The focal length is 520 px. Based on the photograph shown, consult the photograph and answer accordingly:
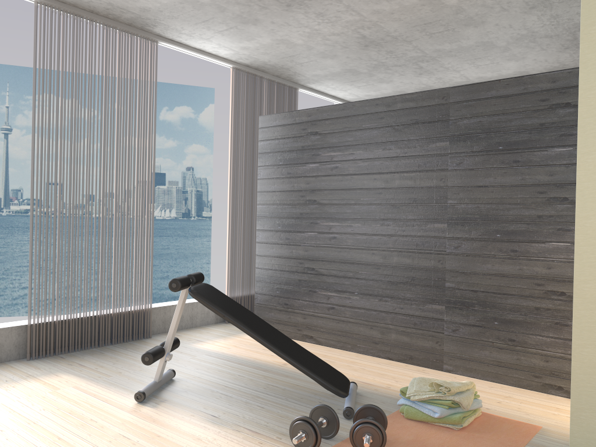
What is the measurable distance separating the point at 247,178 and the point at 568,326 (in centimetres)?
349

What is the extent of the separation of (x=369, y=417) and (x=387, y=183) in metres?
2.09

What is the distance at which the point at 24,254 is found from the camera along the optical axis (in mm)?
30449

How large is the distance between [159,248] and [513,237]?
103 ft

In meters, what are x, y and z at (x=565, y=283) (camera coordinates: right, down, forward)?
(1.74, 0.39, 3.36)

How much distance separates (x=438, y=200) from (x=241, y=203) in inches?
94.0

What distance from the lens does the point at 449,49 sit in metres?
4.88

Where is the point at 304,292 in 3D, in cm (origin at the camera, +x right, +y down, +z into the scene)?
(6, 63, 474)

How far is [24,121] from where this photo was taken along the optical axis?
30.4 m

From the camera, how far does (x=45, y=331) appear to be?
4006 millimetres

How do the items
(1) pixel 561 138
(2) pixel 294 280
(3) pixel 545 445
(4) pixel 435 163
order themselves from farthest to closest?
1. (2) pixel 294 280
2. (4) pixel 435 163
3. (1) pixel 561 138
4. (3) pixel 545 445

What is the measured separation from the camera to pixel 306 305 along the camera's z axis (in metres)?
4.73

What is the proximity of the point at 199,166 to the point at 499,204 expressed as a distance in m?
31.6

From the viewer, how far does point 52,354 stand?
13.3 feet

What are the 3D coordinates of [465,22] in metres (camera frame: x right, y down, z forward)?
(1.37, -1.65, 4.22)

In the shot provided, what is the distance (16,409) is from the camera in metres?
2.93

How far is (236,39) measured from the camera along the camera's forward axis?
4745 millimetres

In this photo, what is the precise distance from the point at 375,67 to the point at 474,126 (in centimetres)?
204

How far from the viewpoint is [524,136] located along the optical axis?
3.53m

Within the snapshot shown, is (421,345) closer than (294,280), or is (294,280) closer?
(421,345)

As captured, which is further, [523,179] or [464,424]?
[523,179]

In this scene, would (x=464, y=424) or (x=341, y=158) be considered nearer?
(x=464, y=424)

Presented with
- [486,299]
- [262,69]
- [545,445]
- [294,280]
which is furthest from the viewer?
[262,69]
